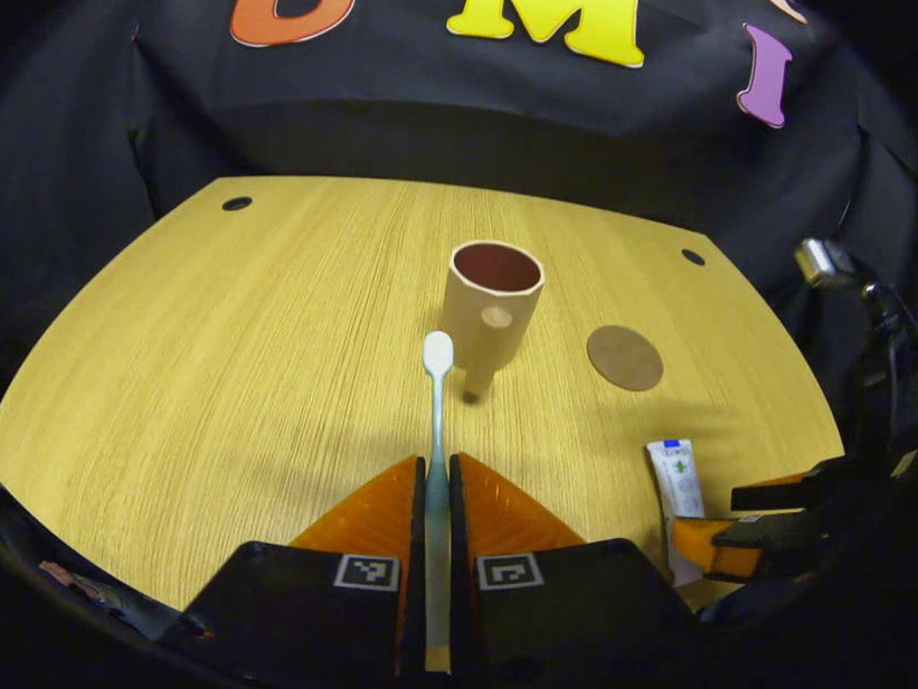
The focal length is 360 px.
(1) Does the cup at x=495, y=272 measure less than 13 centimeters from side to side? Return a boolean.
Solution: True
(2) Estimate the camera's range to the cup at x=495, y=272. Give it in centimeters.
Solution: 29.0
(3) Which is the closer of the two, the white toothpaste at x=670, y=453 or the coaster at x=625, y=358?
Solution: white toothpaste
